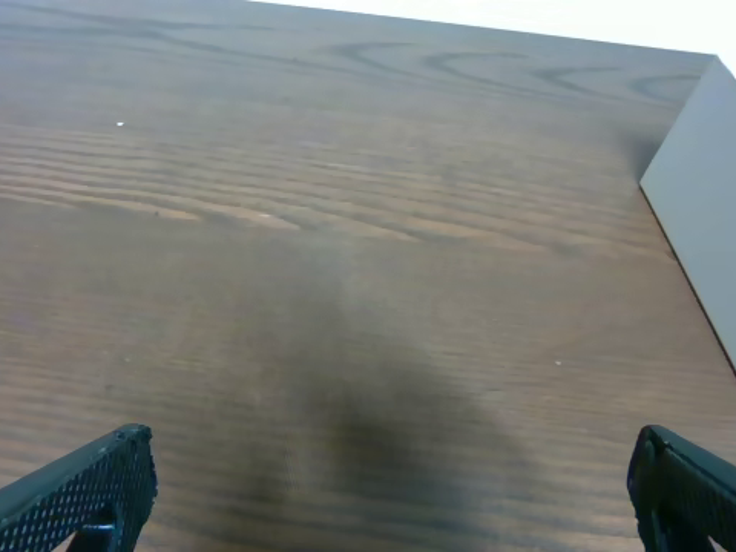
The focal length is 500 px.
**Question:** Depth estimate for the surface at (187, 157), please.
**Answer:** 35.1 cm

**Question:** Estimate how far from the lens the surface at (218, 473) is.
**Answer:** 21.1 cm

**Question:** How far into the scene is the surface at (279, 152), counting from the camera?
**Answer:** 36.3 cm

